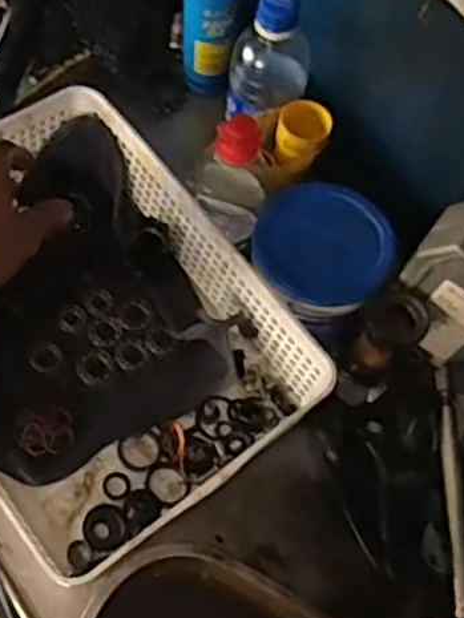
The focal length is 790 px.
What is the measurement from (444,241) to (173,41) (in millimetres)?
347

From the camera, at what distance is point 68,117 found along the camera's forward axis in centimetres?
66.1

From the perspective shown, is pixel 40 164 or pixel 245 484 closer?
pixel 245 484

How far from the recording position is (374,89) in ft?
2.11

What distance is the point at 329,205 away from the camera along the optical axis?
23.77 inches

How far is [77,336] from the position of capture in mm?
630

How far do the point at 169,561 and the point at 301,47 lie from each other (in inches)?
16.22

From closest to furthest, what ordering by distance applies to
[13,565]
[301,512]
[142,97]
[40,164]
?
1. [13,565]
2. [301,512]
3. [40,164]
4. [142,97]

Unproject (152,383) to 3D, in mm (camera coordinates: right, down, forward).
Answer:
(-64, 59, 623)

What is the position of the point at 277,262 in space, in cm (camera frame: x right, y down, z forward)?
(3.3, -3.4, 60.3)

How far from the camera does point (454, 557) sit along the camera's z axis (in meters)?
0.59

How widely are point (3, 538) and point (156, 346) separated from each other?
191mm

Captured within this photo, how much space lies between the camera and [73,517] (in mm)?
570

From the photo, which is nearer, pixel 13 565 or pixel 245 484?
pixel 13 565

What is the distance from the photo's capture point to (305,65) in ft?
2.15

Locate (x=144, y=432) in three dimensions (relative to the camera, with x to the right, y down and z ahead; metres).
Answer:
(-0.069, 0.097, 0.608)

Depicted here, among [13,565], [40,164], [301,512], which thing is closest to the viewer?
[13,565]

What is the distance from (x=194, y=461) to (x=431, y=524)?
0.598 feet

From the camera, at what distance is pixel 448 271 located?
0.56 m

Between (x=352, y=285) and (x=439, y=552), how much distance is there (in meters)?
0.21

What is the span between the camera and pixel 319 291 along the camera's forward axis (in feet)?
1.98

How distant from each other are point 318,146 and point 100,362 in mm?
242

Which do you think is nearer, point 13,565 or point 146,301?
point 13,565
